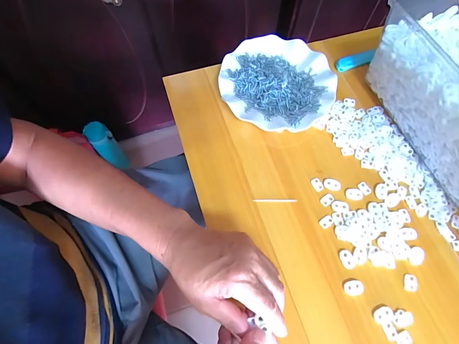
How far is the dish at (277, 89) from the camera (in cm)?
45.1
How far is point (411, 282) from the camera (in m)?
0.34
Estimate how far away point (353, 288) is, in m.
0.33
